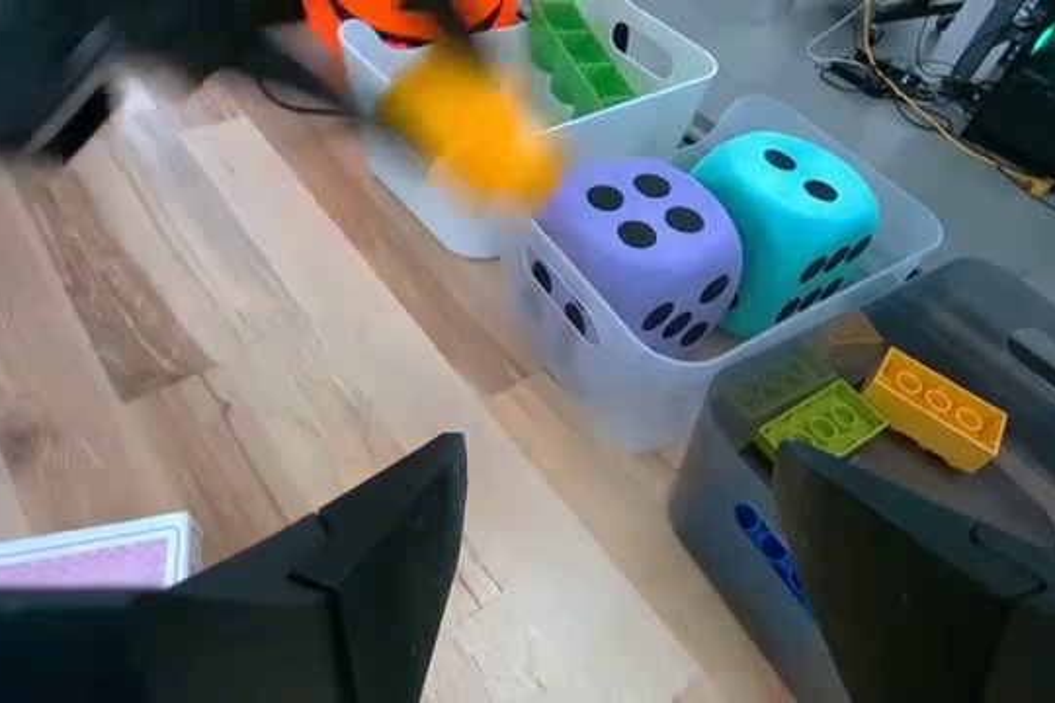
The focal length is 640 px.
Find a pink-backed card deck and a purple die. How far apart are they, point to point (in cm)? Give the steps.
Pink-backed card deck: pixel (126, 555), depth ≈ 21.9 cm
Purple die: pixel (633, 221), depth ≈ 27.4 cm
Difference in the image plane ≈ 22.3 cm
Depth difference = 27.4 - 21.9 = 5.5 cm
Straight-line distance = √(difference in the image plane² + depth difference²) = √(22.3² + 5.5²) = 23.0 cm
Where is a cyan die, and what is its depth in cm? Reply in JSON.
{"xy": [800, 202], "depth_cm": 29.9}
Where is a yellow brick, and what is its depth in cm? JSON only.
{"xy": [934, 411], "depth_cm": 30.9}
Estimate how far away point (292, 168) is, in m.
0.39
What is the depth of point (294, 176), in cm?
38.5
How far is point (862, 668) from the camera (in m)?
0.08
